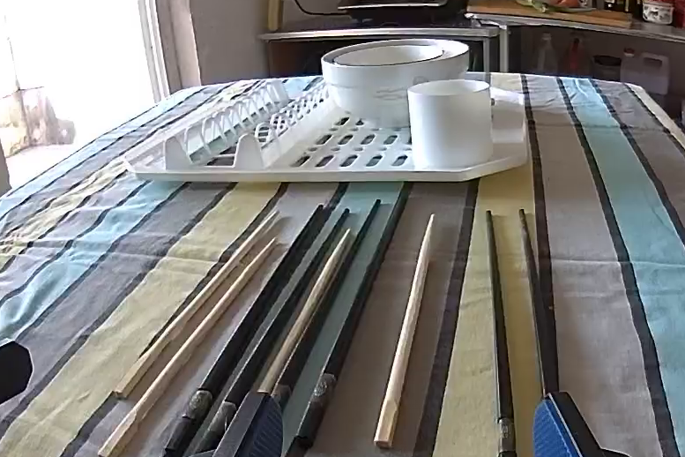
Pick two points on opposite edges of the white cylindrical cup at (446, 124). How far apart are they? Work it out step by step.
True size ≈ 6.2 cm
Edges: (411, 126), (491, 123)
Size in pixels = sqrt((491 - 411)^2 + (126 - 123)^2) = 80 px
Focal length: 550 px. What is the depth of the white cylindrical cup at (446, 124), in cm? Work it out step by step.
Depth = focal length * true size / size in pixels = 550 * 6.2 / 80 = 42.6 cm
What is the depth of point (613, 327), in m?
0.264
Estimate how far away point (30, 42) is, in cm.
233.1
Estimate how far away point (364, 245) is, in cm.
34.2
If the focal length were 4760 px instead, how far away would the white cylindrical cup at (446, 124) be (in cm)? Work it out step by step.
Depth = focal length * true size / size in pixels = 4760 * 6.2 / 80 = 368.9 cm
